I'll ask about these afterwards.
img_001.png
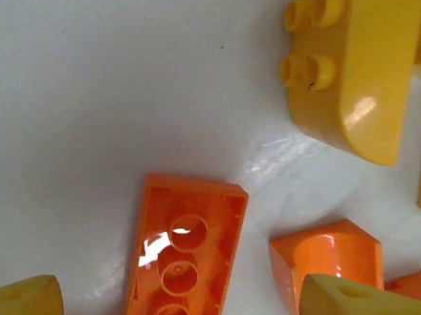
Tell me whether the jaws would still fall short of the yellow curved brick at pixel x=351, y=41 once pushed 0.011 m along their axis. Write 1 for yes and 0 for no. 1
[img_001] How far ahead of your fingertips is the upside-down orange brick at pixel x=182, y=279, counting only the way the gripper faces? 0.024 m
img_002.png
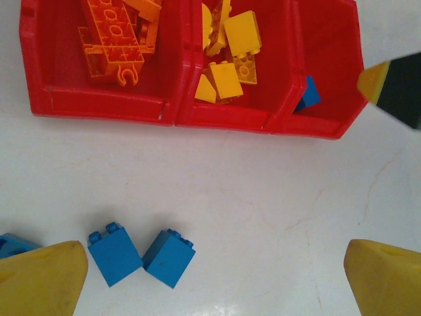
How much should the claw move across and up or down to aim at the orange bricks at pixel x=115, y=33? 0.085 m to the left and 0.073 m up
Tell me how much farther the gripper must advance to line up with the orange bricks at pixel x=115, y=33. 0.176 m
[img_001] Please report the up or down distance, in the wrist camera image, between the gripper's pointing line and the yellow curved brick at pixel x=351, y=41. 0.058 m up
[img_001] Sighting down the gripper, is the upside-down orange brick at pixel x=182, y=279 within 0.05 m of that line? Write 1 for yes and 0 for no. 1
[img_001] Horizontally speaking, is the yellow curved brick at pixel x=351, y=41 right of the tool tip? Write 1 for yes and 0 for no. 1
